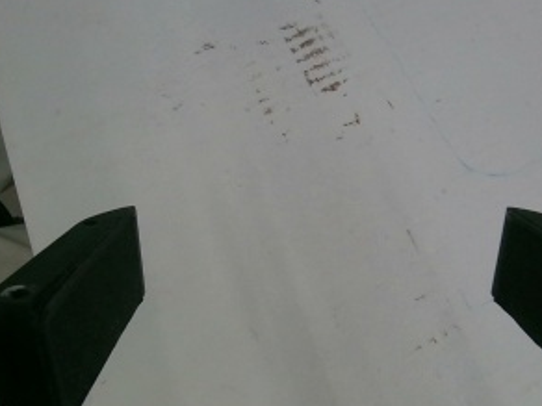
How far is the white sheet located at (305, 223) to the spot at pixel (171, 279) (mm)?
~96mm
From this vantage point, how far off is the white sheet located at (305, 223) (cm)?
~27.9cm
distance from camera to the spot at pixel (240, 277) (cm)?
~26.6cm
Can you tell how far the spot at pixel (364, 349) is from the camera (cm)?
~25.4cm
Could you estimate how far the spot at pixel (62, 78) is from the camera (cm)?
~30.6cm
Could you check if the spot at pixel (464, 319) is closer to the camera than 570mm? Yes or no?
yes
